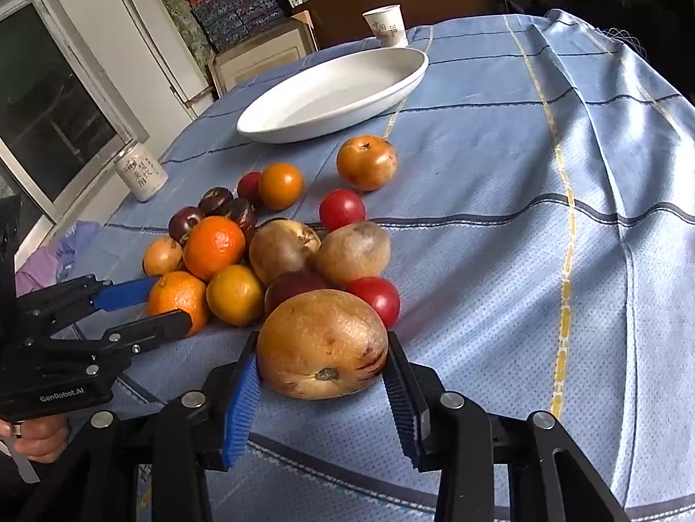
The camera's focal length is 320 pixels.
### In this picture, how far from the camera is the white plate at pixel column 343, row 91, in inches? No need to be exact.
~16in

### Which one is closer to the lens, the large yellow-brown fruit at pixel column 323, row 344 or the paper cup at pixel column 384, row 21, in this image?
the large yellow-brown fruit

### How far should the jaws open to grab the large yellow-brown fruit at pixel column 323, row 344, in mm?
~45mm

